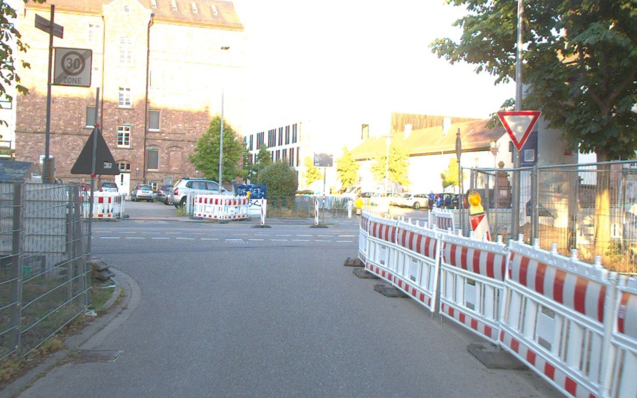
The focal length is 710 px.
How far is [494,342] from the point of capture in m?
7.45

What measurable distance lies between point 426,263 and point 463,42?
231 inches

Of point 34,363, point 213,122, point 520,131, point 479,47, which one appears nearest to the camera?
point 34,363

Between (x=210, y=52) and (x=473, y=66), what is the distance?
6024cm

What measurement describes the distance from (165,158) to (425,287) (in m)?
64.1

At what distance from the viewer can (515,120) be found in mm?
13734

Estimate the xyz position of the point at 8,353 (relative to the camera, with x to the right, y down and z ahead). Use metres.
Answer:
(-2.68, 1.27, 6.06)

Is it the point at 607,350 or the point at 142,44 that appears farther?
the point at 142,44

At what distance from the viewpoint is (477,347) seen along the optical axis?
7.38 m

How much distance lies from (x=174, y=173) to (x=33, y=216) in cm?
6603

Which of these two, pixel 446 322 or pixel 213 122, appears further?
pixel 213 122

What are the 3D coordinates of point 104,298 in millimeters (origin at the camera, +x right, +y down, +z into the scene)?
(-2998, 1329, 9872)

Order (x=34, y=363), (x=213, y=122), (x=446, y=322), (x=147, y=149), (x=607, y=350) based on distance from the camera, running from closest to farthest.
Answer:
(x=607, y=350), (x=34, y=363), (x=446, y=322), (x=213, y=122), (x=147, y=149)

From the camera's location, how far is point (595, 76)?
13402mm

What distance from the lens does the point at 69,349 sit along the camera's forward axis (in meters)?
7.12

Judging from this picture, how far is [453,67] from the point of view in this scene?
15.9 meters

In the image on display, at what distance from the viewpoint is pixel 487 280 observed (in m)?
7.65

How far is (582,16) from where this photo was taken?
14146 millimetres

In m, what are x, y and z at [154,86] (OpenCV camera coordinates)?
(-16.50, -10.87, 71.05)

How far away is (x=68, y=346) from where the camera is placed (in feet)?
24.0

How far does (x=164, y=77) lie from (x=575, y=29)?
62118 millimetres

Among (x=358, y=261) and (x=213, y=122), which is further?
(x=213, y=122)

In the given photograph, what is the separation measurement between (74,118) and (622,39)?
63.0m
